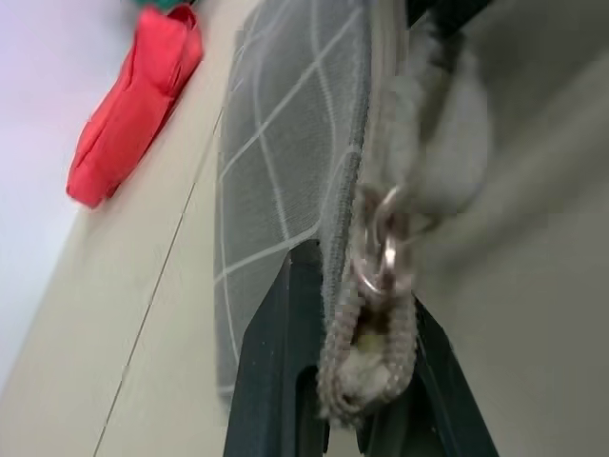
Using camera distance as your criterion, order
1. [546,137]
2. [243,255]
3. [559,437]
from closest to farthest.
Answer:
[559,437], [546,137], [243,255]

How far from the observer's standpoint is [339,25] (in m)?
0.102

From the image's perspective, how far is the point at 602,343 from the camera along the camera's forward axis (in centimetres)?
7.5

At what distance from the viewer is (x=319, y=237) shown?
9.3 centimetres

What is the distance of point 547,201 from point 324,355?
0.236ft

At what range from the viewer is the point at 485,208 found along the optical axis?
0.345 ft

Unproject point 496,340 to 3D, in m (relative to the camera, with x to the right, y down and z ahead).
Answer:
(0.047, 0.026, 0.090)

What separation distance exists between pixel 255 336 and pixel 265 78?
10.6cm

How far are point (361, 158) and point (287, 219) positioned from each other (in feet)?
0.153

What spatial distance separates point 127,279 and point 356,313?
312mm

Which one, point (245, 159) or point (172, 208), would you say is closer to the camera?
point (245, 159)

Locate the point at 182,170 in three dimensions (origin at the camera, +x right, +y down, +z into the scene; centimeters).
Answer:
(-10.3, -5.4, 33.0)

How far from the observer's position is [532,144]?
101 mm

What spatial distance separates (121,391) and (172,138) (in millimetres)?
246

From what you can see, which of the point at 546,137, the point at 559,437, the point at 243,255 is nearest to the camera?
the point at 559,437

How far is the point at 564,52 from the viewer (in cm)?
10.3

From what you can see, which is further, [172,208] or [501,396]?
[172,208]

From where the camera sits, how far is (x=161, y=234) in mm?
310

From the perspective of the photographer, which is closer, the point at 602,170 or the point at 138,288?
the point at 602,170

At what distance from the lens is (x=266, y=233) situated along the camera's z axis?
12.4cm

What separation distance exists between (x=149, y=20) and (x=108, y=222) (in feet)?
0.755

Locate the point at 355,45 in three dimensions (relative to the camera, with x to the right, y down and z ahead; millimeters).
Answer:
(13, -45, 90)

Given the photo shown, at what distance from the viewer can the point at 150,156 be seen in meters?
0.422
